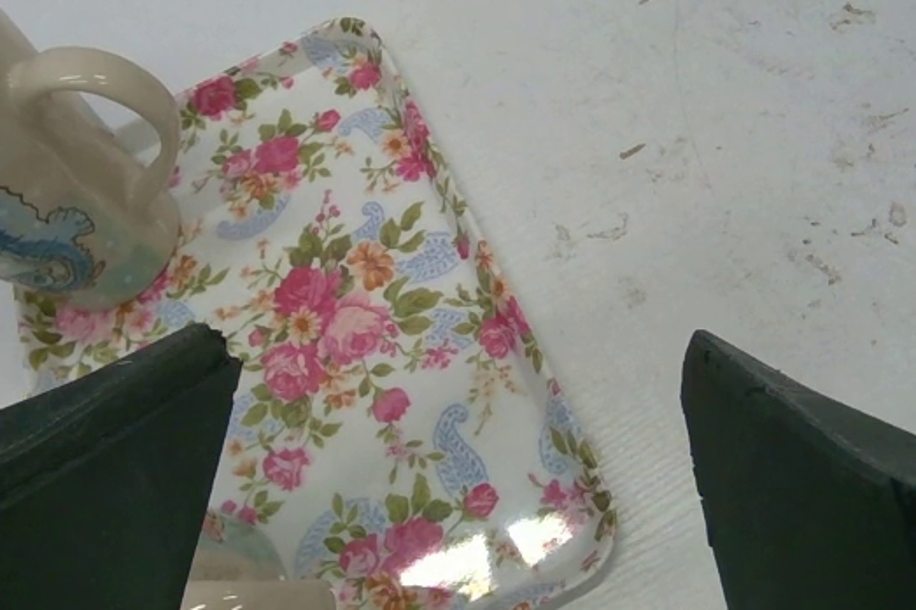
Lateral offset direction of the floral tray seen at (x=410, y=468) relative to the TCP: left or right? Left
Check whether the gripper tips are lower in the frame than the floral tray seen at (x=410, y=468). No
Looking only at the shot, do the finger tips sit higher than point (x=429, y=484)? Yes
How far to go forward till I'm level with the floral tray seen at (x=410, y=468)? ~44mm
